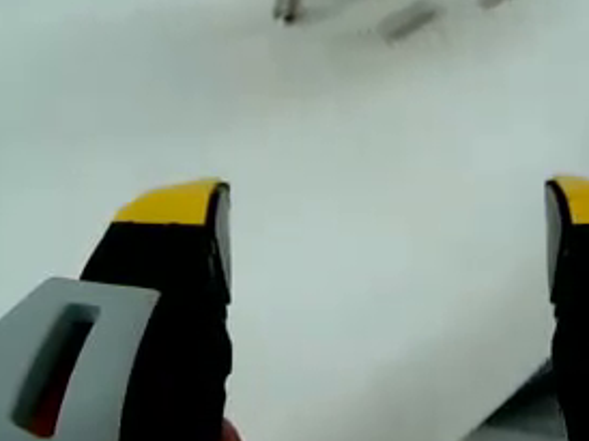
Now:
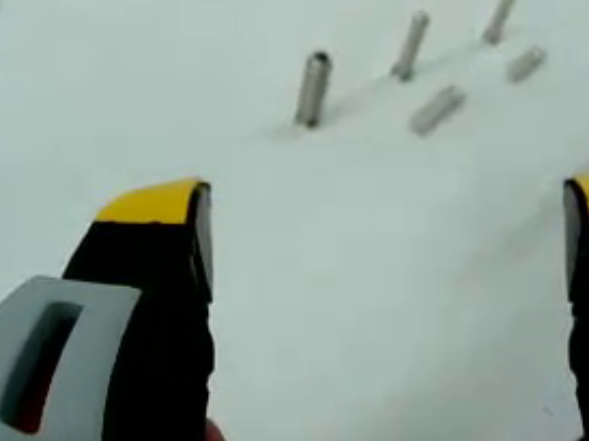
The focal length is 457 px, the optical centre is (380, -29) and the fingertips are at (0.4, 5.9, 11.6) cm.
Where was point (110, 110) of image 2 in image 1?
[95, 4]
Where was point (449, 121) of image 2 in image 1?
[421, 32]
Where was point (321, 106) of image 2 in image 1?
[298, 2]
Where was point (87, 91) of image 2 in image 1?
out of view
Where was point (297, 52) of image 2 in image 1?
out of view
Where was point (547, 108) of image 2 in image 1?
[518, 37]
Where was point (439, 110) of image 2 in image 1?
[411, 21]
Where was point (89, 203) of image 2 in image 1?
[68, 102]
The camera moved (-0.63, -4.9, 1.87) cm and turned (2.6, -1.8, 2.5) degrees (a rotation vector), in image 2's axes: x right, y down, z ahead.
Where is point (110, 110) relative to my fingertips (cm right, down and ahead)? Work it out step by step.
Match in image 1: (95, 4)
Lens distortion: too large to triangulate
Estimated depth ≈ 24.3 cm
Right of the camera ≈ -17.1 cm
Down from the camera ≈ 8.8 cm
Offset = (right, down, depth) − fingertips = (-17.1, 8.8, 24.3) − (0.4, 5.9, 11.6) = (-17.5, 2.9, 12.7) cm
Between the fingers? no
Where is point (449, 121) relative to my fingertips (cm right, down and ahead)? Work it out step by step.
Match in image 1: (421, 32)
Lens distortion: too large to triangulate
Estimated depth ≈ 31.3 cm
Right of the camera ≈ 4.9 cm
Down from the camera ≈ 10.8 cm
Offset = (right, down, depth) − fingertips = (4.9, 10.8, 31.3) − (0.4, 5.9, 11.6) = (4.5, 4.9, 19.7) cm
Between the fingers? no
